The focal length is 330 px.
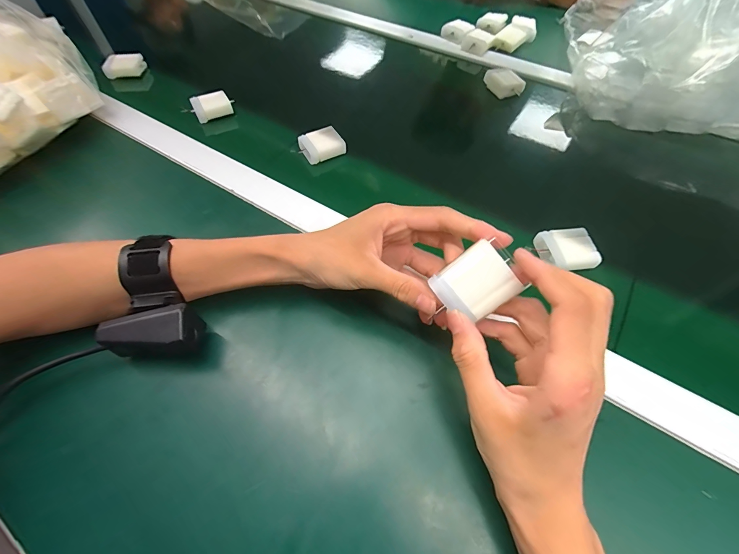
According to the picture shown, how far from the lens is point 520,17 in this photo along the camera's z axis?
1.904 feet

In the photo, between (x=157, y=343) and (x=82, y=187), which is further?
(x=82, y=187)

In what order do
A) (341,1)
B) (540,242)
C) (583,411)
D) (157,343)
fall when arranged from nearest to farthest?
(583,411) → (157,343) → (540,242) → (341,1)

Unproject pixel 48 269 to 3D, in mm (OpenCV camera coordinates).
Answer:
(-238, -5, 244)

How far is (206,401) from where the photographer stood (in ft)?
0.844

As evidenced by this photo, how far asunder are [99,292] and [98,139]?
0.956ft

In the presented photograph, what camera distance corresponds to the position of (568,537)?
17.1 cm

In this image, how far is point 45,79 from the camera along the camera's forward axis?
0.379 metres

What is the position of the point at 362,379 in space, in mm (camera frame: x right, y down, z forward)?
(-6, 84, 270)

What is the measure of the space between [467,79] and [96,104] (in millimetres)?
820

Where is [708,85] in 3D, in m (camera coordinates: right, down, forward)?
(0.427, -0.241, 0.414)

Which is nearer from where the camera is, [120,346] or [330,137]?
[120,346]

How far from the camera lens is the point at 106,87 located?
1.630 feet

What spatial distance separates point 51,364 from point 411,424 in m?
0.277

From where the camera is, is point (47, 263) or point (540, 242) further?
point (540, 242)

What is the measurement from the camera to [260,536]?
8.35 inches

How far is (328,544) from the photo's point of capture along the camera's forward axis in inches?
8.40

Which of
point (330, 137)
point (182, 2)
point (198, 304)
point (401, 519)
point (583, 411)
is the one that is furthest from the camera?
point (182, 2)

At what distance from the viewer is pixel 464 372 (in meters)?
0.200

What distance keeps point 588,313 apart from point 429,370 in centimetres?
12.9

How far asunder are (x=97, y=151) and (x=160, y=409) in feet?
1.210

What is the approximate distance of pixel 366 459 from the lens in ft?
0.790

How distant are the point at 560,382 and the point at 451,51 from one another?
608 mm
